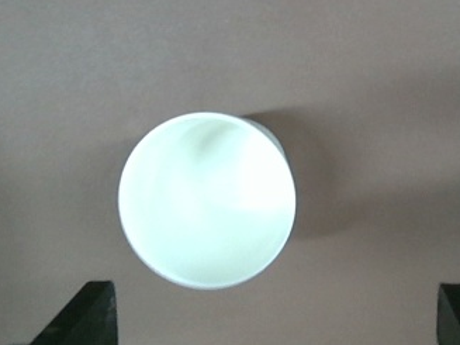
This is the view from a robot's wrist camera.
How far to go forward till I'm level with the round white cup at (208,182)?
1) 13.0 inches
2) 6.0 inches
2)
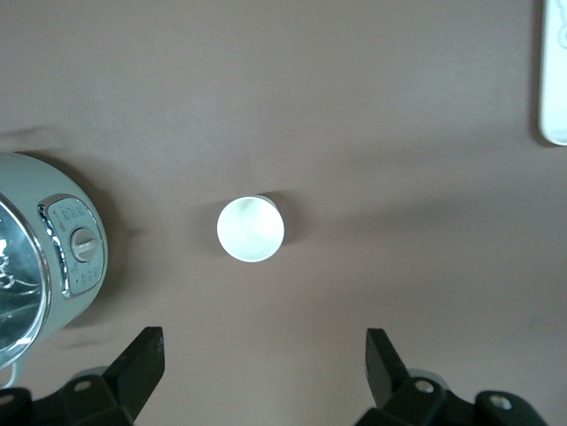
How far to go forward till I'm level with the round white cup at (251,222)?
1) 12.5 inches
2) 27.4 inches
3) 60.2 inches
1)
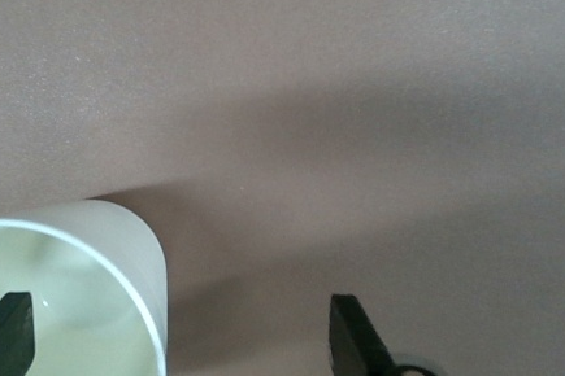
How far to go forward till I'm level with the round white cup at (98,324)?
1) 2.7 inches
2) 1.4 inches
2)
